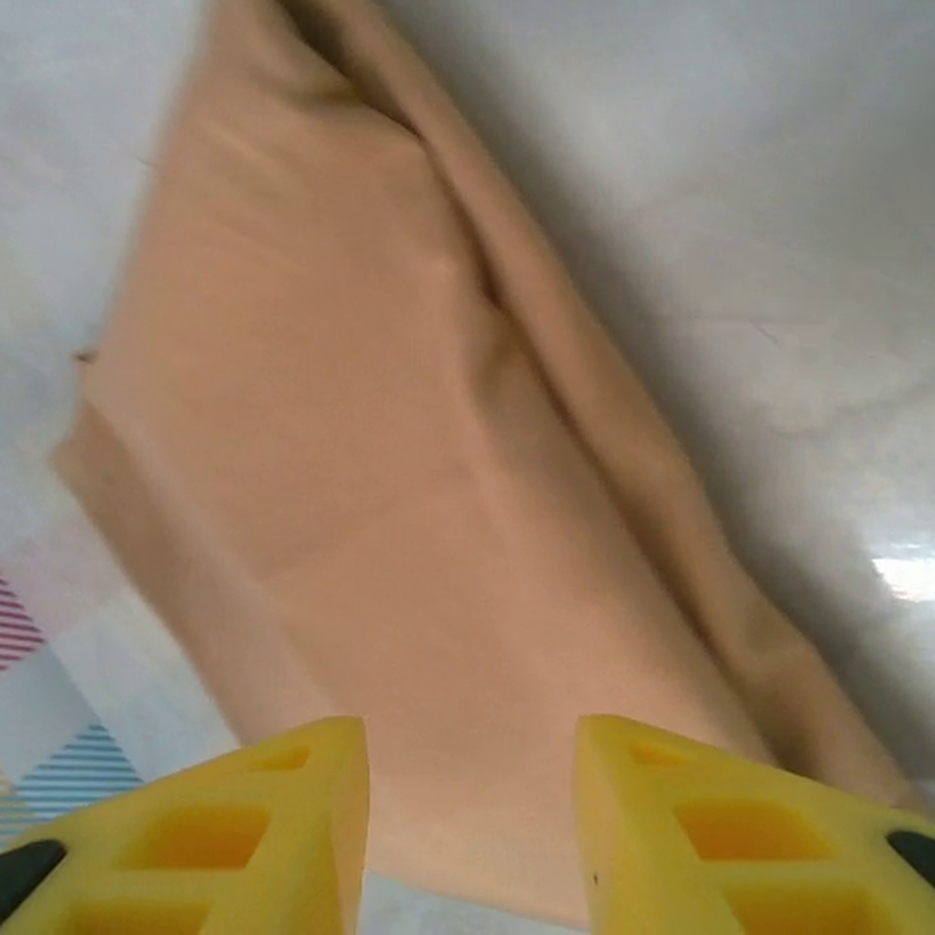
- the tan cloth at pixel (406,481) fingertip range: 7.7 centimetres
